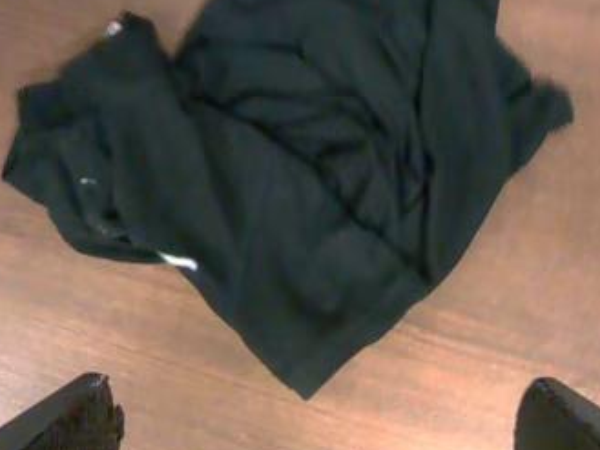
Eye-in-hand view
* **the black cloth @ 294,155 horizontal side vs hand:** left
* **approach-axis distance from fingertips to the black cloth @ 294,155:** 0.375 meters
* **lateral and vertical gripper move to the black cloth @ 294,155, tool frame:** left by 0.020 meters, down by 0.103 meters
